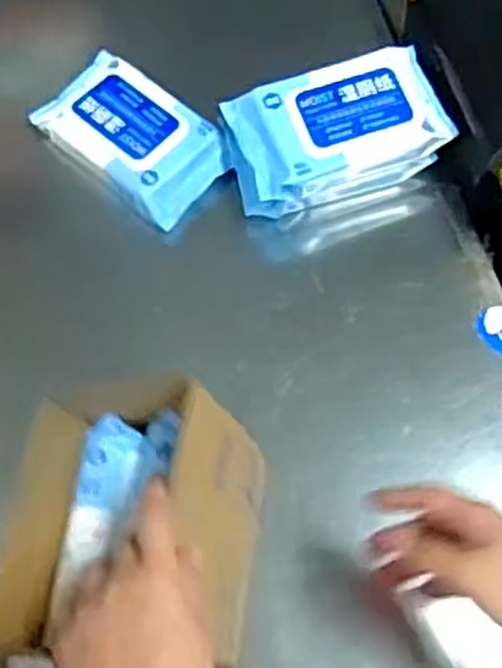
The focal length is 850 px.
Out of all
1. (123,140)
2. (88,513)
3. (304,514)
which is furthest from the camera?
(123,140)

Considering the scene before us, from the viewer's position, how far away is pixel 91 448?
1.939ft

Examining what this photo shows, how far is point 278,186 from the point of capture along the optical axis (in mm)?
712

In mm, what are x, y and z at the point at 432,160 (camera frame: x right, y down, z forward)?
(166, -158, 754)

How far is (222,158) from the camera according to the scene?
2.532ft

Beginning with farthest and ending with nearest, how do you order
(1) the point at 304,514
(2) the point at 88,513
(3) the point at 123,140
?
(3) the point at 123,140, (1) the point at 304,514, (2) the point at 88,513

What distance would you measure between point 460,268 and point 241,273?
7.69 inches

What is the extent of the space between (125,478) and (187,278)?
0.228 meters

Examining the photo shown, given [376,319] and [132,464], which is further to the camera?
[376,319]

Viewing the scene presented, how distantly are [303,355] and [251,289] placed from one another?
0.075 metres

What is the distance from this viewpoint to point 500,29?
0.708 metres

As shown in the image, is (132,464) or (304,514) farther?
(304,514)

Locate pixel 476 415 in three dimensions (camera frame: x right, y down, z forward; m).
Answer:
(0.186, 0.066, 0.697)

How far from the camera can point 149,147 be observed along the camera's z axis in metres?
0.757

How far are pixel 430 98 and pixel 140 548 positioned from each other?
462 mm

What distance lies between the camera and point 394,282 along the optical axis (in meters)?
0.746

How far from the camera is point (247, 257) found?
76.3cm

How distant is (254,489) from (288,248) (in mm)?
249

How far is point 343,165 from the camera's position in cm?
70.8

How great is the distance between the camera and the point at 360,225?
78.5 cm

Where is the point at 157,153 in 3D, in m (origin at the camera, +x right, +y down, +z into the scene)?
(-0.084, -0.163, 0.753)

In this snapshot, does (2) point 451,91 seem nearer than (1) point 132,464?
No

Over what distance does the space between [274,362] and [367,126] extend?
0.718 feet
